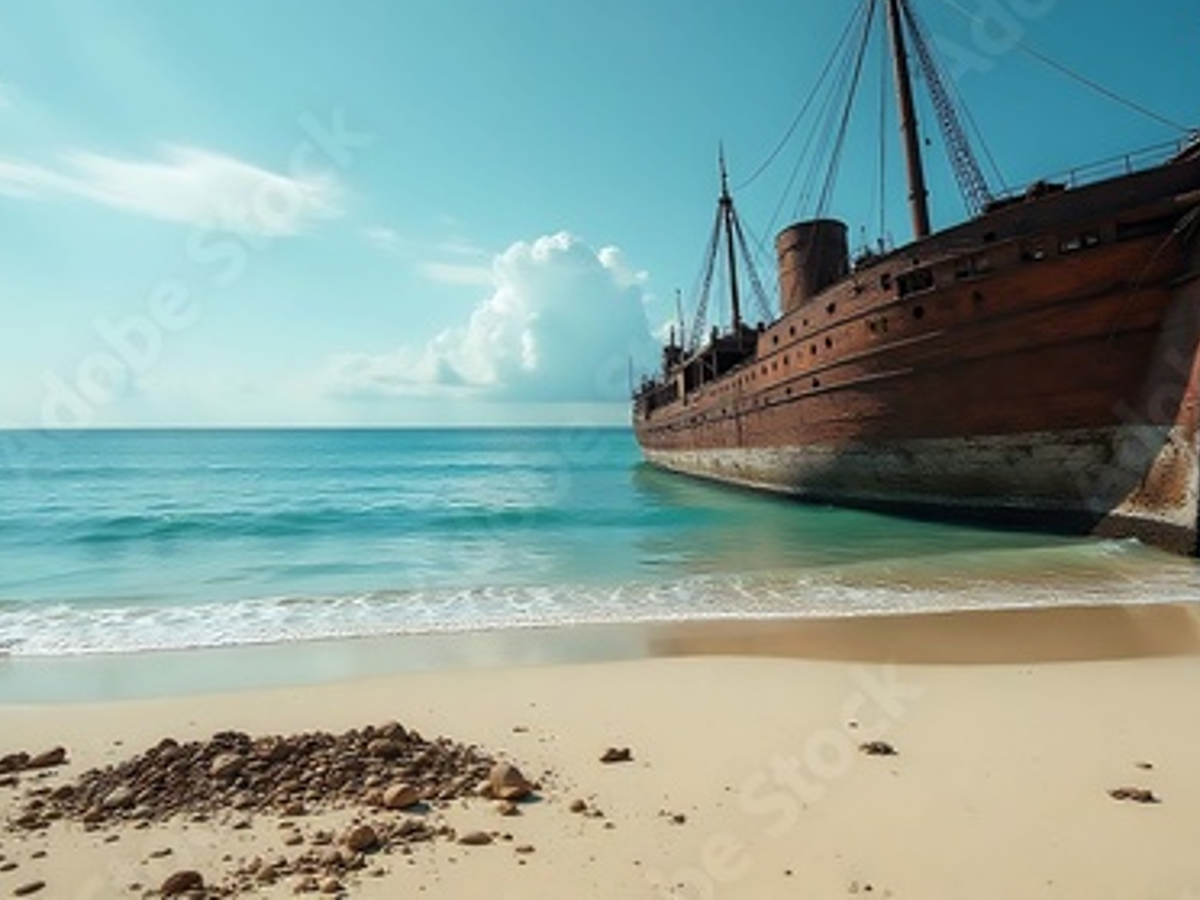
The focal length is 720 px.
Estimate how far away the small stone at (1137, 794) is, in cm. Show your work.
Endpoints: (1108, 792), (1160, 800)
Physical size ≈ 34.3 cm
Size in the image = √((1160 - 1108)² + (800 - 792)²) = 53 px
Distance = focal length · physical size / size in the image = 720 · 34.3 / 53 = 466.0 cm
